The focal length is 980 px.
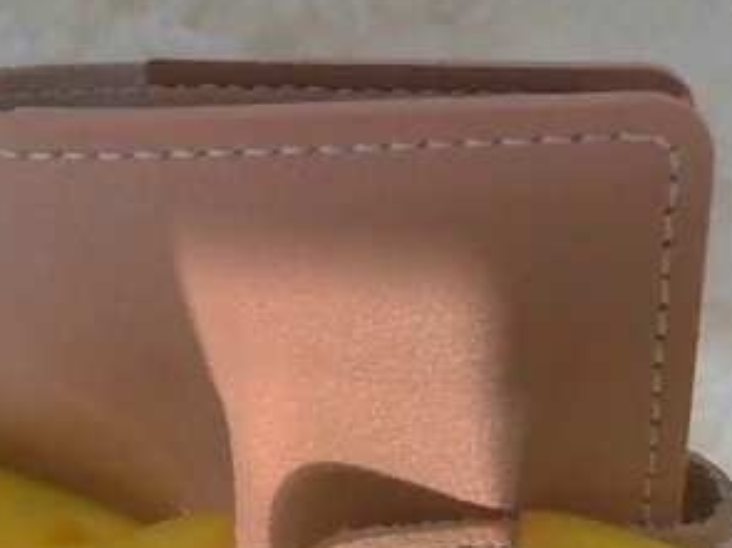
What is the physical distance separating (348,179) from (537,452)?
3.0 centimetres

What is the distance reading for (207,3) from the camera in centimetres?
36.3

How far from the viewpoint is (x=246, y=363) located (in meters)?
0.088

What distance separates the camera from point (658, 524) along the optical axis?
0.093 m

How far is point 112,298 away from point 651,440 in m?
0.049

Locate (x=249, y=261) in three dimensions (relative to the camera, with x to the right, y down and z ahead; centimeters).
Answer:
(-1.0, -0.1, 8.4)

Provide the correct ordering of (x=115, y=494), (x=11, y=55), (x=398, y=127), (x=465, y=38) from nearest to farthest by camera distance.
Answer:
(x=398, y=127), (x=115, y=494), (x=465, y=38), (x=11, y=55)

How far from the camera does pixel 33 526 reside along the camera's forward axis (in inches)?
3.80

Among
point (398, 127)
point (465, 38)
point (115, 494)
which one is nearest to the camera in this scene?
point (398, 127)

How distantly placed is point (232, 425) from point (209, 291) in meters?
0.014

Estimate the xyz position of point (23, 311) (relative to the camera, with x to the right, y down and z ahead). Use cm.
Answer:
(-3.1, 0.3, 9.0)

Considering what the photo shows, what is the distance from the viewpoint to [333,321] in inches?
3.36

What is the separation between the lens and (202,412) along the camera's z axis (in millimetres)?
92

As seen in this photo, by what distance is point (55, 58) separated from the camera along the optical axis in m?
0.406

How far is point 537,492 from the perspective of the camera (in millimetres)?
91

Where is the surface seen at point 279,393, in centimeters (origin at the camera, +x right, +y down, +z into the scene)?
(-0.8, 1.1, 8.9)

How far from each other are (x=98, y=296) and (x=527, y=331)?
0.038m

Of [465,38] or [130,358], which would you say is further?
[465,38]

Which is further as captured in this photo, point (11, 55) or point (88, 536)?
point (11, 55)

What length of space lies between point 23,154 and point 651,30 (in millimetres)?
221

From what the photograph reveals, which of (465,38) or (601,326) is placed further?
(465,38)

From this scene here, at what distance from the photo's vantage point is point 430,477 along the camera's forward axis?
9.0 cm
